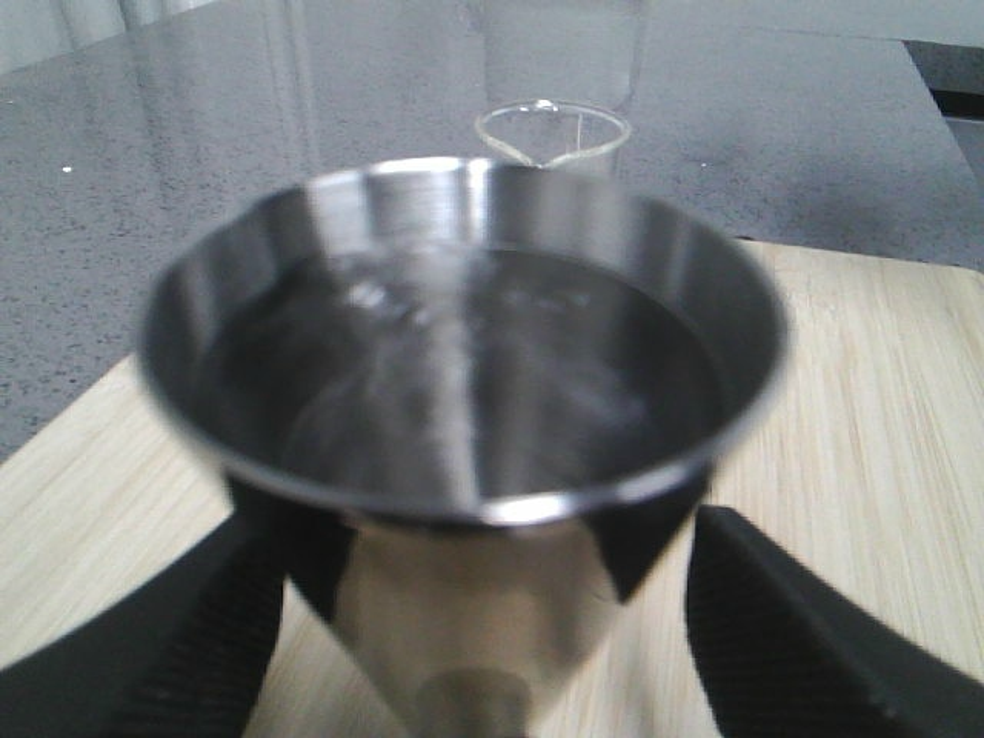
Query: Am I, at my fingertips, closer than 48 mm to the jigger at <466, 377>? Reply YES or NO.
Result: YES
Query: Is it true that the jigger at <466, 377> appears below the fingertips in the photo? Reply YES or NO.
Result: NO
